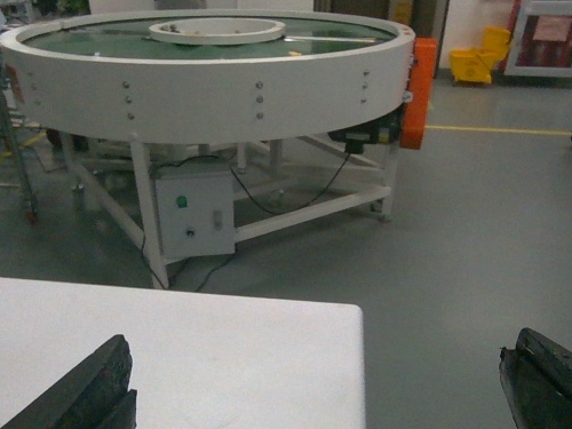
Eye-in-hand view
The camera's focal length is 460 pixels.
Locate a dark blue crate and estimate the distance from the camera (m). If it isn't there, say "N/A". N/A
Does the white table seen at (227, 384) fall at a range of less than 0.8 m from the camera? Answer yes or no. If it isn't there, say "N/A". yes
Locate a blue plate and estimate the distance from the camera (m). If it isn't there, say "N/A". N/A
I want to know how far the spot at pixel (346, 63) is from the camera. about 1.47 m
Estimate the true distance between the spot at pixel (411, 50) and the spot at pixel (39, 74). about 1.29 m
